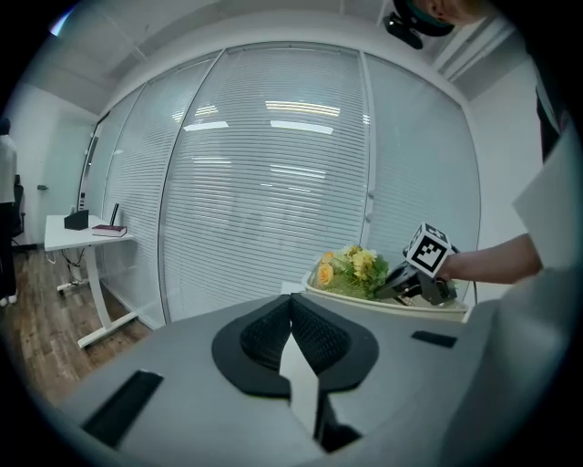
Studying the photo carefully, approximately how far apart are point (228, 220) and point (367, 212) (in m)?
0.632

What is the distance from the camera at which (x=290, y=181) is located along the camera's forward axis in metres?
0.582

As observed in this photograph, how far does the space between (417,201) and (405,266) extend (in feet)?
1.822

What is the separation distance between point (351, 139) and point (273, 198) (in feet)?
1.542

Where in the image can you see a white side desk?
[86, 233]

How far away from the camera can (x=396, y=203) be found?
563 millimetres

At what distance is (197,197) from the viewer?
60.9 cm

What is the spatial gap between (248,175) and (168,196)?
0.501 m

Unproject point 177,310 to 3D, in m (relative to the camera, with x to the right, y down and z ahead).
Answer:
(-0.743, 0.520, 0.669)

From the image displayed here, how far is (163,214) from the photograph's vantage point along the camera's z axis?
625 mm

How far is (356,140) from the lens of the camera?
55.3 centimetres

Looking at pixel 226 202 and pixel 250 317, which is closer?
pixel 250 317

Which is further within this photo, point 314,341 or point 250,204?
point 250,204

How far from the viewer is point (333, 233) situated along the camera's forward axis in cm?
58.5

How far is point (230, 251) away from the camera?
2.020ft

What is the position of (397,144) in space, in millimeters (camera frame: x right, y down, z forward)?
(563, -458, 545)

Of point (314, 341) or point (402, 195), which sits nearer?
point (314, 341)

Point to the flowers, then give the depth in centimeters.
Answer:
[351, 269], 28.7 centimeters

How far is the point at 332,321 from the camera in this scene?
0.216 feet
